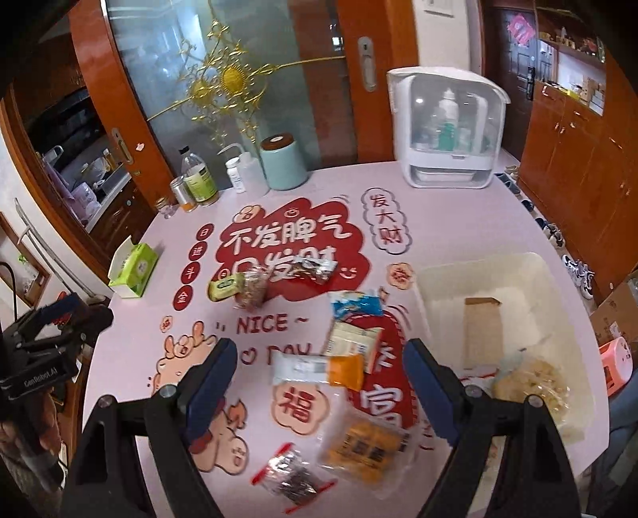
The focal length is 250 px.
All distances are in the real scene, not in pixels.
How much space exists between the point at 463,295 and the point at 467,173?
0.336m

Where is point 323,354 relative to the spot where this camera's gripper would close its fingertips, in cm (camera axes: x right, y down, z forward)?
(0.5, 7.8, 21.0)

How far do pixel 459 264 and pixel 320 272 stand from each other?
0.226 meters

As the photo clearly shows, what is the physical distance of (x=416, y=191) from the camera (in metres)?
0.538

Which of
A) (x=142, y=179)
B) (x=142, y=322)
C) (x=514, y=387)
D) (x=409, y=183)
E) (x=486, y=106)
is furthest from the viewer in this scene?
(x=142, y=179)

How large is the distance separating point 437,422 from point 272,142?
2.054 ft

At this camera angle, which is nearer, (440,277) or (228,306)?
(440,277)

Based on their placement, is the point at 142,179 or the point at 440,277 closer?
the point at 440,277

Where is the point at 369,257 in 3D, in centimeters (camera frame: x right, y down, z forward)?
(9.0, -3.1, 43.9)

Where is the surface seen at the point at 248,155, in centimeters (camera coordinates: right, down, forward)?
(-18.1, -30.3, 54.8)

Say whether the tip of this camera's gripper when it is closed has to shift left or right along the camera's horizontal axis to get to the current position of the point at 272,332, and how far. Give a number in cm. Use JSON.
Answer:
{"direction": "left", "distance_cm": 7.7}

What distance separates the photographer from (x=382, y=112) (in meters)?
0.538

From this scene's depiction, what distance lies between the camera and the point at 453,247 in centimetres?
42.0

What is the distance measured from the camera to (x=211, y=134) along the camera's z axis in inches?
23.18

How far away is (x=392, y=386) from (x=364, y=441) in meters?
0.094

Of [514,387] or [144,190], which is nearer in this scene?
[514,387]

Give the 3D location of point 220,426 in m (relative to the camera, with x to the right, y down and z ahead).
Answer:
(-0.149, 0.229, 0.294)

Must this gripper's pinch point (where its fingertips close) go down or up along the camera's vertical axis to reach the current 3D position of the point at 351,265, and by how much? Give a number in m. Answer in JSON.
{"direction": "up", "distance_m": 0.053}

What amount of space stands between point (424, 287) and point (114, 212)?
5.586 ft

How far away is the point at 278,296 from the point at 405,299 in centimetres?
21.4

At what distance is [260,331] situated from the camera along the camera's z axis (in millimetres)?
384

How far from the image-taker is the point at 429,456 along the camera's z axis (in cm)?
22.7

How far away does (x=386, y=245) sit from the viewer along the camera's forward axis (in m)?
0.449

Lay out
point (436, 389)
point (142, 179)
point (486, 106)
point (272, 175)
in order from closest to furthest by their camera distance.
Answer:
point (436, 389) < point (486, 106) < point (272, 175) < point (142, 179)

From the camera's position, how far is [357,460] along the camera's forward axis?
21.5 centimetres

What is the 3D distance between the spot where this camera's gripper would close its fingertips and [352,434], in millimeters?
187

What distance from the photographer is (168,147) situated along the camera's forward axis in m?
0.580
